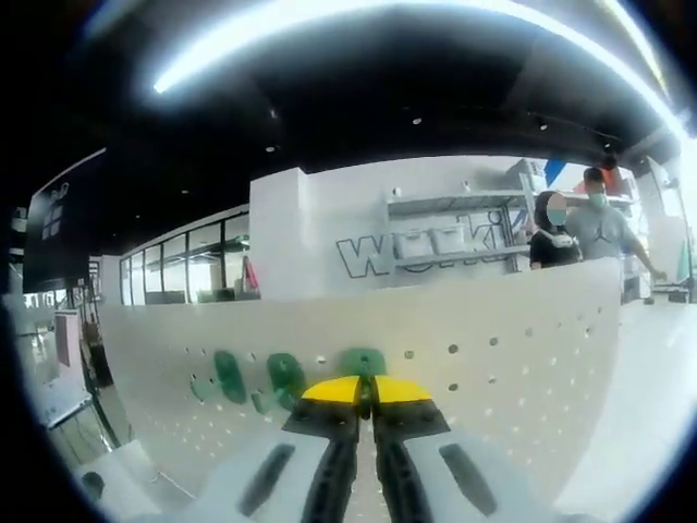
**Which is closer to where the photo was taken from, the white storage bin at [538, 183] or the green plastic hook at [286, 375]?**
The green plastic hook is the nearer one.

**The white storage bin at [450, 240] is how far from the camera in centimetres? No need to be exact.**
Close to 190 cm.

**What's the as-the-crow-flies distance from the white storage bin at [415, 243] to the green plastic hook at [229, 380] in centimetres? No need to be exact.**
approx 196 cm

